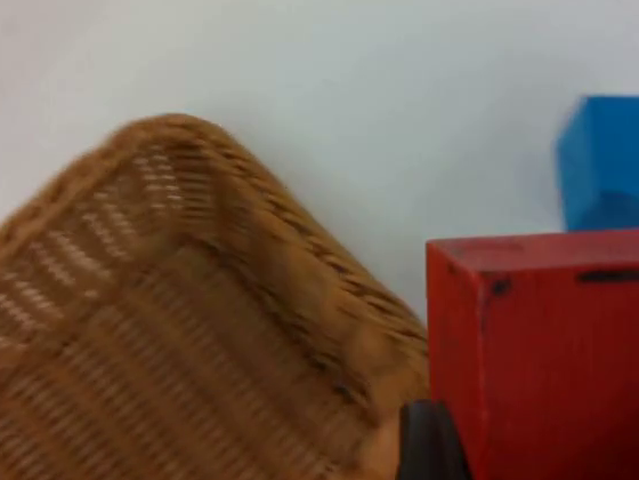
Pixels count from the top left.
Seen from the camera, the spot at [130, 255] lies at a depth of 33.4 cm.
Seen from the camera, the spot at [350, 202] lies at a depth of 35.9 cm.
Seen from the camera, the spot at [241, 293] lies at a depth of 33.6 cm.
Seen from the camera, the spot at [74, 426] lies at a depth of 31.7 cm.
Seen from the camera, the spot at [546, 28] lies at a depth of 39.1 cm.
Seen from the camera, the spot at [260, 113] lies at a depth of 37.7 cm.
